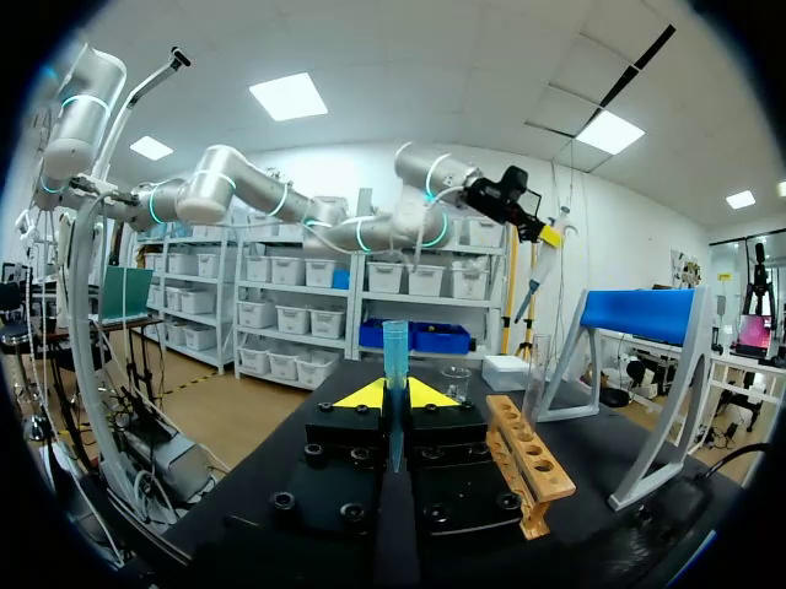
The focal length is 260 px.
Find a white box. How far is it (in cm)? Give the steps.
Location: (383, 273)
Opposite edges: (369, 277), (400, 277)
Size in pixels = 400 − 369 = 31 px
Physical size ≈ 25.1 cm
Depth = focal length × physical size / size in pixels = 260 × 25.1 / 31 = 210.5 cm
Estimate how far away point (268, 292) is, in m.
2.60
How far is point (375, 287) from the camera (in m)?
2.04
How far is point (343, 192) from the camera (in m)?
2.58
